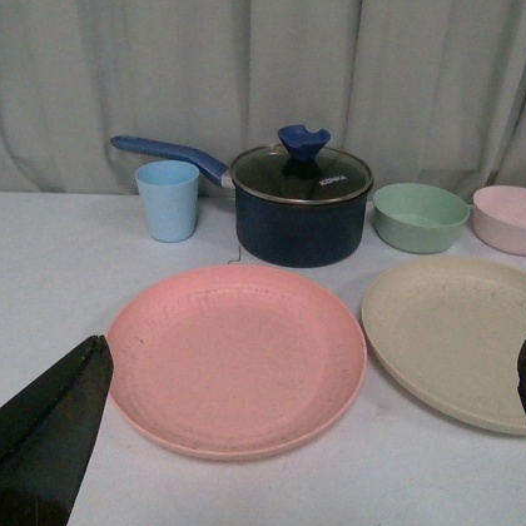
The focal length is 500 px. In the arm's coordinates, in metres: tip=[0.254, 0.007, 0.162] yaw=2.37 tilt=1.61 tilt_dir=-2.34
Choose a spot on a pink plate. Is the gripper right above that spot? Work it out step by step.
Pink plate: at (236, 360)
Going straight down, the gripper lands: below the picture
Error right in the picture ≈ -0.020 m
Error up in the picture ≈ 0.268 m
Picture right, in the arm's axes = (cos(yaw), sin(yaw)) = (cos(2.37), sin(2.37)) = (-0.717, 0.697)
Picture up, in the arm's axes = (-sin(yaw), cos(yaw)) = (-0.697, -0.717)
Move = error right · picture right + error up · picture up = -0.020 · (-0.717, 0.697) + 0.268 · (-0.697, -0.717) = (-0.172, -0.206) m
Goal = tip + move = (0.254, 0.007) + (-0.172, -0.206) = (0.082, -0.199) m
Length of the move = √((-0.172)² + (-0.206)²) = 0.268 m
Lined up (within 0.02 m)? 0.268 ≥ 0.02, so no
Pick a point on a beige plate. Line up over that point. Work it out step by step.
Beige plate: at (485, 333)
Going straight down, the gripper lands: below the picture
Error right in the picture ≈ 0.220 m
Error up in the picture ≈ 0.300 m
Picture right, in the arm's axes = (cos(yaw), sin(yaw)) = (cos(2.37), sin(2.37)) = (-0.717, 0.697)
Picture up, in the arm's axes = (-sin(yaw), cos(yaw)) = (-0.697, -0.717)
Move = error right · picture right + error up · picture up = 0.220 · (-0.717, 0.697) + 0.300 · (-0.697, -0.717) = (-0.367, -0.062) m
Goal = tip + move = (0.254, 0.007) + (-0.367, -0.062) = (-0.113, -0.055) m
Length of the move = √((-0.367)² + (-0.062)²) = 0.372 m
Lined up before the move (within 0.02 m)? 0.372 ≥ 0.02, so no
